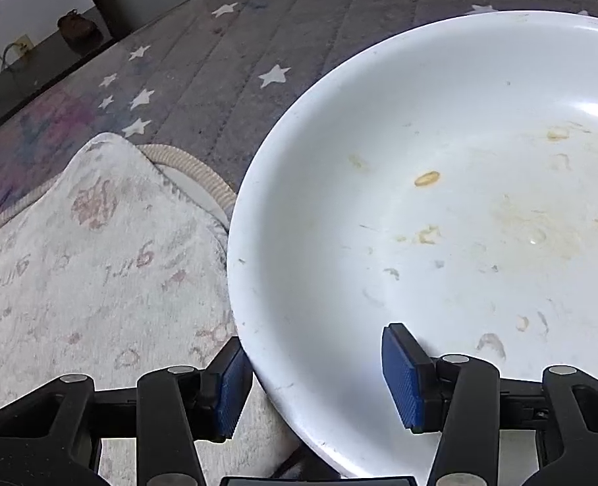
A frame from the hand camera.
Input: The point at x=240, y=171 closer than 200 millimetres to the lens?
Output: no
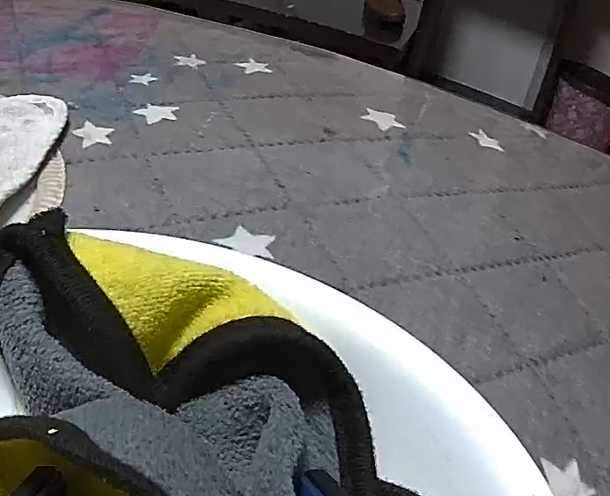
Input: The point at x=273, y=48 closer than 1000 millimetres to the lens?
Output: yes
